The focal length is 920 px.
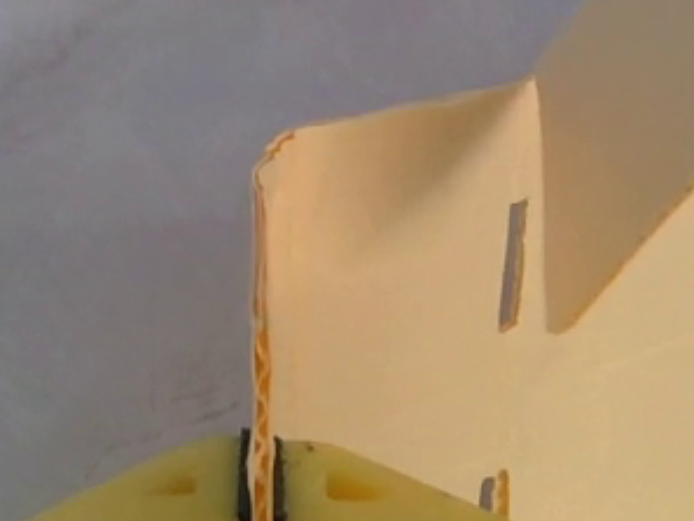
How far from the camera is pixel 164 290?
0.181 meters

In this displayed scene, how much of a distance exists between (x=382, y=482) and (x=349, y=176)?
0.040 metres

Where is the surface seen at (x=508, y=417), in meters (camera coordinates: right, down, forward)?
(0.024, 0.023, 0.146)

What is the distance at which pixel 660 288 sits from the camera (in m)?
0.160

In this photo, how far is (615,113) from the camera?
106 millimetres

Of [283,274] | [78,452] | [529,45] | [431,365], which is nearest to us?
[283,274]

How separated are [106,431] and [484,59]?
135mm

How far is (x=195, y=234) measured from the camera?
0.616ft

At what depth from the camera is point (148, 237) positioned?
0.183 meters

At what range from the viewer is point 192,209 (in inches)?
7.46

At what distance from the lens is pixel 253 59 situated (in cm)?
20.8

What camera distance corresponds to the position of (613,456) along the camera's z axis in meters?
0.166

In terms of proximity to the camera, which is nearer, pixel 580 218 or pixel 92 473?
pixel 580 218

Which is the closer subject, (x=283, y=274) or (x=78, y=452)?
(x=283, y=274)

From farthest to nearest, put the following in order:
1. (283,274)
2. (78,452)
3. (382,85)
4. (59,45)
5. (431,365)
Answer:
(382,85) → (59,45) → (78,452) → (431,365) → (283,274)

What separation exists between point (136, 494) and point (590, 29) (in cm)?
7.5

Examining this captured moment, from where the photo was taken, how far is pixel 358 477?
0.084m

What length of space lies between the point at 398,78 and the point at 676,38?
135mm

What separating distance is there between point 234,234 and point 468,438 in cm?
7.2

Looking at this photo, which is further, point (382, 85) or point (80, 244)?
point (382, 85)

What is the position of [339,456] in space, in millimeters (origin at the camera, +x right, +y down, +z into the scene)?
(-1, 18, 88)

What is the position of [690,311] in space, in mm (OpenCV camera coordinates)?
(59, 8, 167)

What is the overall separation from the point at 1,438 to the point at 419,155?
9.3cm
